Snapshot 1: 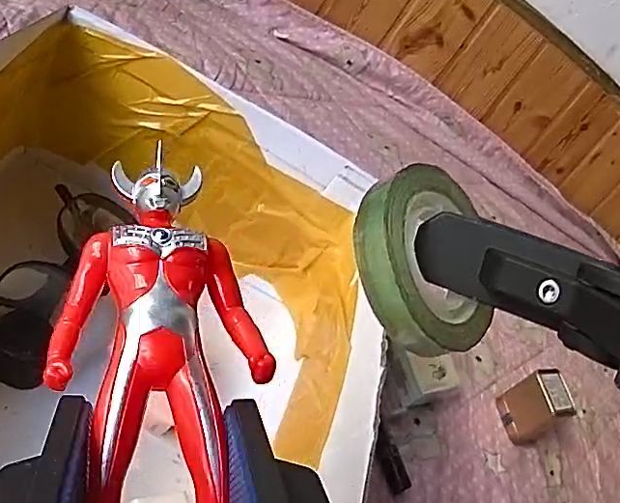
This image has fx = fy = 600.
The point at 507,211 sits 31.4 inches from the camera.
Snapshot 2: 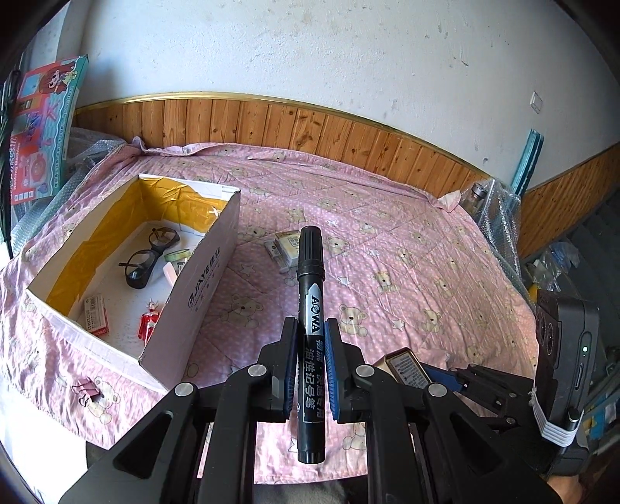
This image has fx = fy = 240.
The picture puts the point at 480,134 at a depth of 26.6 inches.
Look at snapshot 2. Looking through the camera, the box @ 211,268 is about 12.2 inches away.
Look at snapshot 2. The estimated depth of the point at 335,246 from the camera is 20.1 inches.
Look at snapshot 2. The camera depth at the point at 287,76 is 22.0 inches.
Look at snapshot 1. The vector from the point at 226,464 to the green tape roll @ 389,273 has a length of 2.3 inches.
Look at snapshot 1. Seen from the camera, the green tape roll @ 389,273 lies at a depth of 5.5 inches.
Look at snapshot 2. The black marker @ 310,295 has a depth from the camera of 4.9 inches.
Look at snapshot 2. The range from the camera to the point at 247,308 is 13.9 inches.
